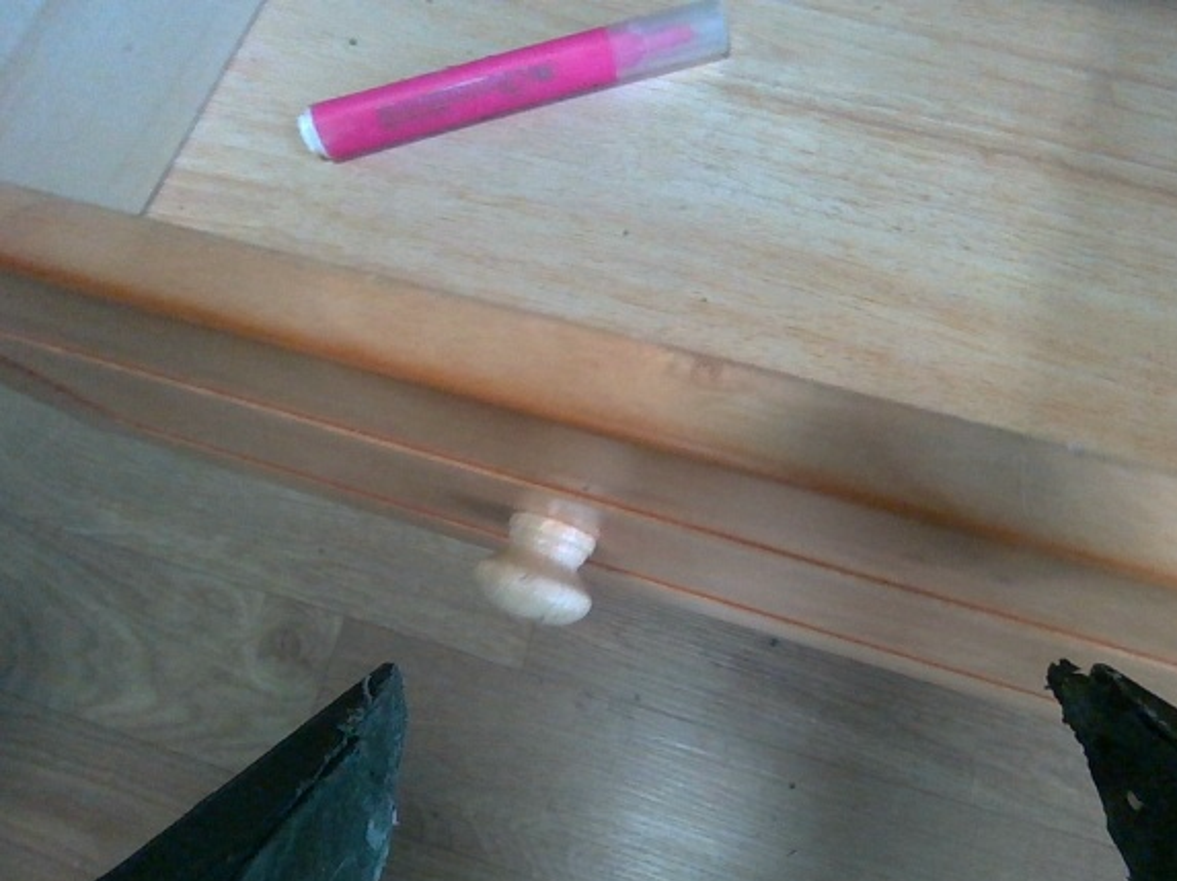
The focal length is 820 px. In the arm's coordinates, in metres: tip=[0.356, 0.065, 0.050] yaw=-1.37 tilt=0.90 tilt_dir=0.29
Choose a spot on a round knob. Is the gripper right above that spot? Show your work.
Round knob: pixel (526, 580)
Going straight down, the gripper lands at: (745, 794)
Gap right in the picture ~ -0.040 m
Gap up in the picture ~ 0.029 m
Picture right, in the arm's axes = (cos(yaw), sin(yaw)) = (cos(-1.37), sin(-1.37)) = (0.199, -0.980)
Picture up, in the arm's axes = (-sin(yaw), cos(yaw)) = (0.980, 0.199)
Move = gap right * picture right + gap up * picture up = -0.040 * (0.199, -0.980) + 0.029 * (0.980, 0.199) = (0.020, 0.045) m
Goal = tip + move = (0.356, 0.065) + (0.020, 0.045) = (0.376, 0.110) m
Length of the move = sqrt(0.020**2 + 0.045**2) = 0.049 m
Lined up (within 0.02 m)? 0.049 >= 0.02, so no
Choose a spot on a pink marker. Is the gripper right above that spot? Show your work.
Pink marker: pixel (432, 103)
Going straight down, the gripper lands at: (745, 794)
Gap right in the picture ~ -0.086 m
Gap up in the picture ~ 0.184 m
Picture right, in the arm's axes = (cos(yaw), sin(yaw)) = (cos(-1.37), sin(-1.37)) = (0.199, -0.980)
Picture up, in the arm's axes = (-sin(yaw), cos(yaw)) = (0.980, 0.199)
Move = gap right * picture right + gap up * picture up = -0.086 * (0.199, -0.980) + 0.184 * (0.980, 0.199) = (0.163, 0.121) m
Goal = tip + move = (0.356, 0.065) + (0.163, 0.121) = (0.519, 0.186) m
Length of the move = sqrt(0.163**2 + 0.121**2) = 0.203 m
Lined up (within 0.02 m)? 0.203 >= 0.02, so no
